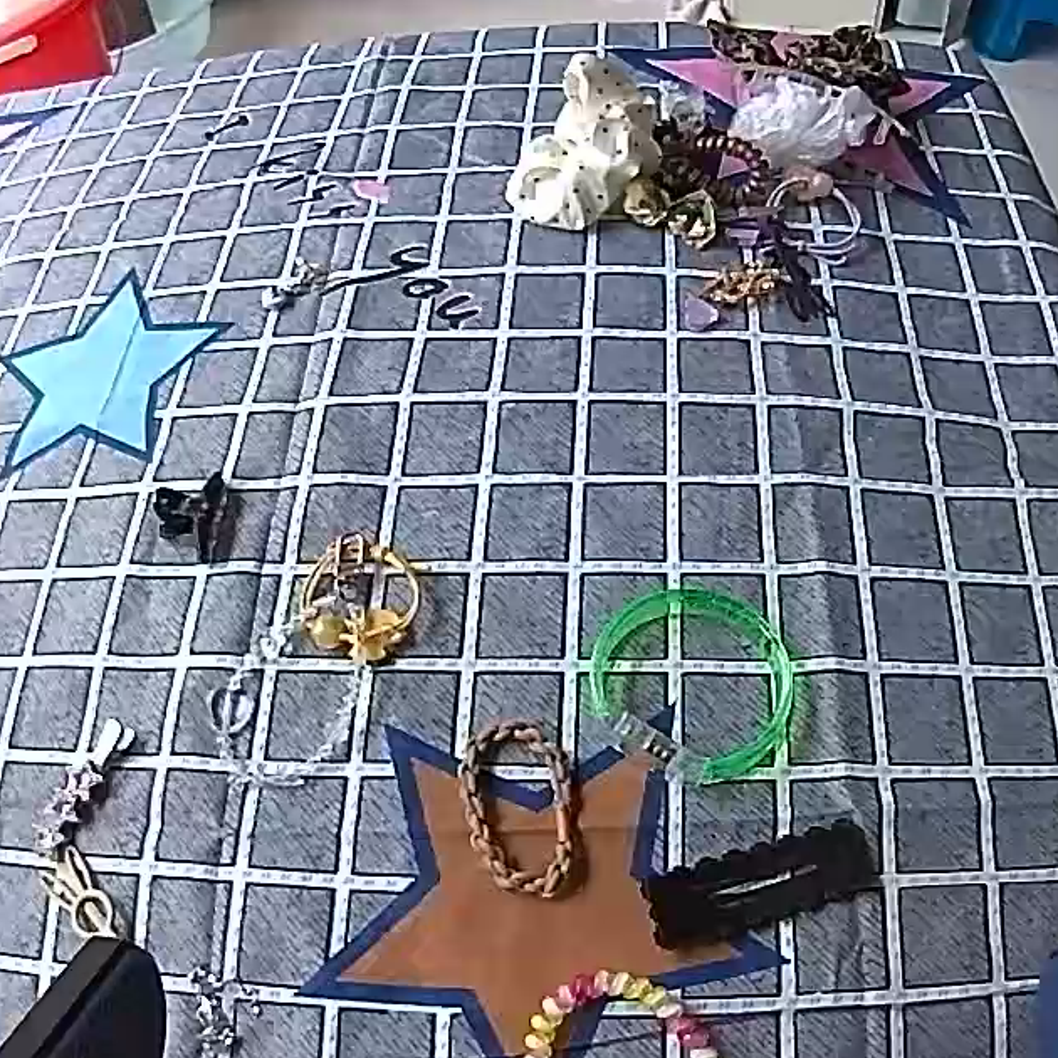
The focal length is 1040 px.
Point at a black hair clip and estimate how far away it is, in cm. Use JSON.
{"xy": [739, 890], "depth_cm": 35.9}
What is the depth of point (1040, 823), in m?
0.37
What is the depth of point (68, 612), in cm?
41.3
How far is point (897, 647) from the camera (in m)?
0.40
